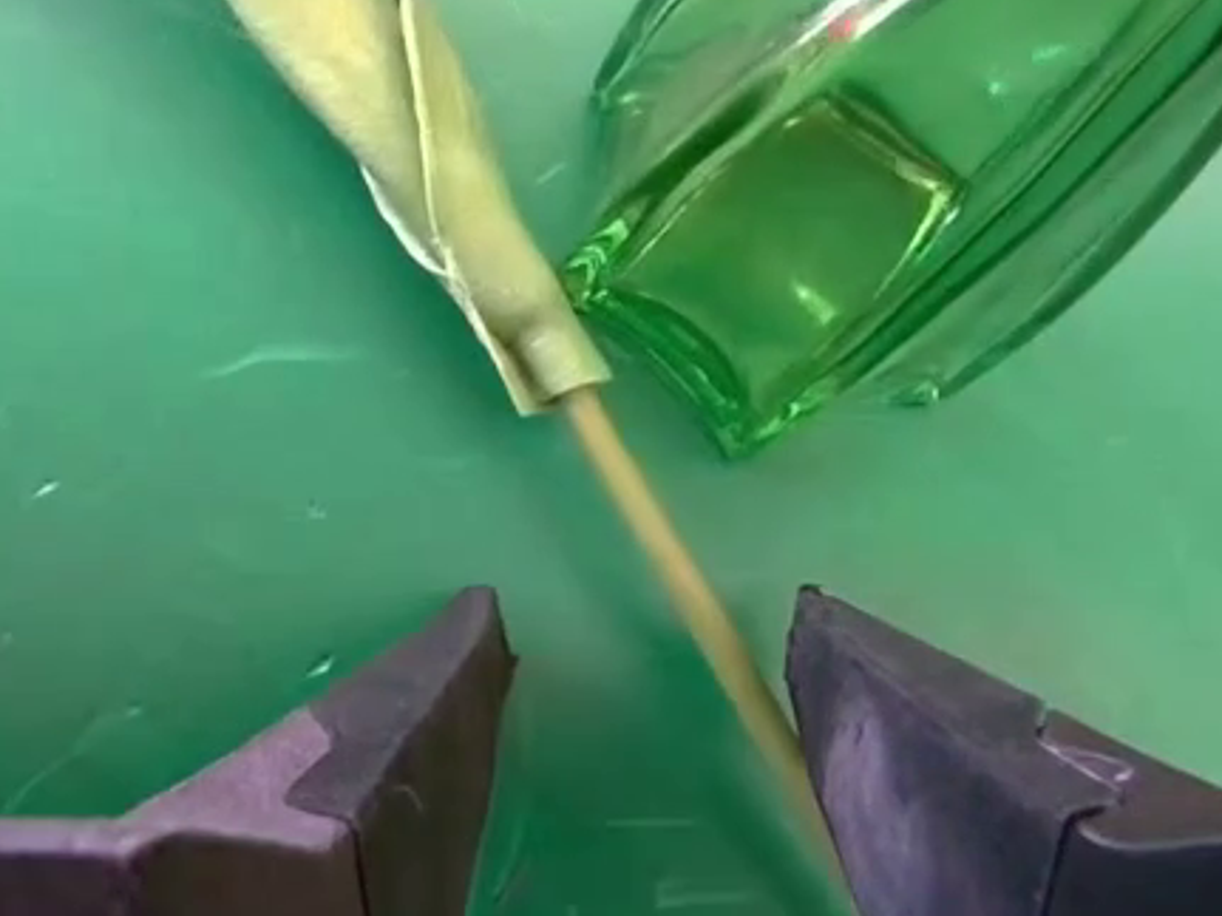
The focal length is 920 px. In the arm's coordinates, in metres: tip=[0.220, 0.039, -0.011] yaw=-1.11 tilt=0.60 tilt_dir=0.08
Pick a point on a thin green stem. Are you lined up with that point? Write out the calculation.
Thin green stem: pixel (684, 591)
Where the gripper would land if it went straight down: (638, 631)
Offset right in the picture ≈ 0.006 m
Offset up in the picture ≈ 0.005 m
Picture right, in the arm's axes = (cos(yaw), sin(yaw)) = (cos(-1.11), sin(-1.11)) = (0.445, -0.896)
Picture up, in the arm's axes = (-sin(yaw), cos(yaw)) = (0.896, 0.445)
Move = offset right * picture right + offset up * picture up = 0.006 * (0.445, -0.896) + 0.005 * (0.896, 0.445) = (0.007, -0.003) m
New position = tip + move = (0.220, 0.039) + (0.007, -0.003) = (0.227, 0.036) m
Distance to move = sqrt(0.007^2 + (-0.003)^2) = 0.008 m
Lined up (within 0.02 m)? 0.008 < 0.02, so yes
